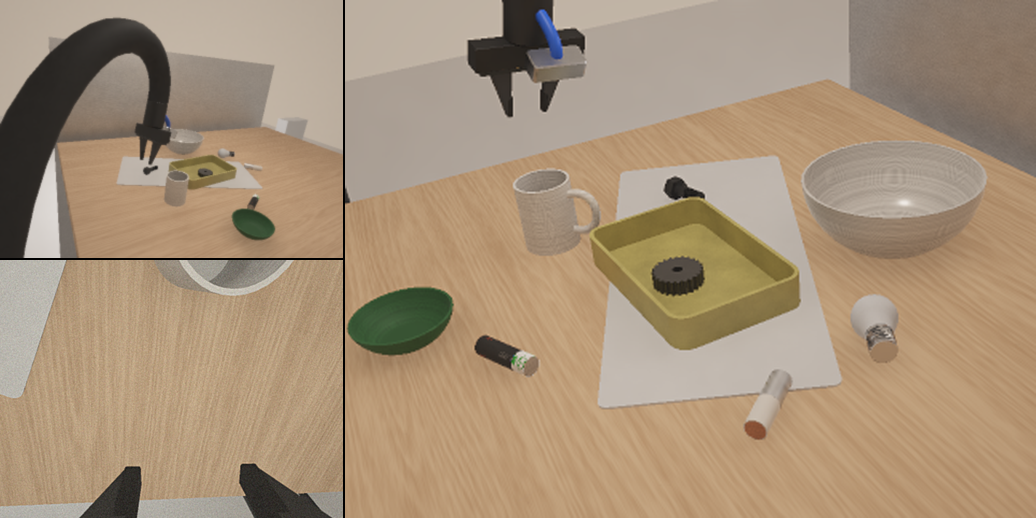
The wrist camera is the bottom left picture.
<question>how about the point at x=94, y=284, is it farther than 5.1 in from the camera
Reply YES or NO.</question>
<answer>YES</answer>
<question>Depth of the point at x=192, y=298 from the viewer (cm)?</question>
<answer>I'd say 18.4 cm.</answer>
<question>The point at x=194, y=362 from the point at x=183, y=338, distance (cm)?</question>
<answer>About 2.4 cm, straight-line.</answer>
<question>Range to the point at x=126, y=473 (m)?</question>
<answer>Looks like 0.080 m.</answer>
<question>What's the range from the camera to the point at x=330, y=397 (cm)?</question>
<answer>The camera is 25.7 cm from the point at x=330, y=397.</answer>
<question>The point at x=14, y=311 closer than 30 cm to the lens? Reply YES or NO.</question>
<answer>YES</answer>
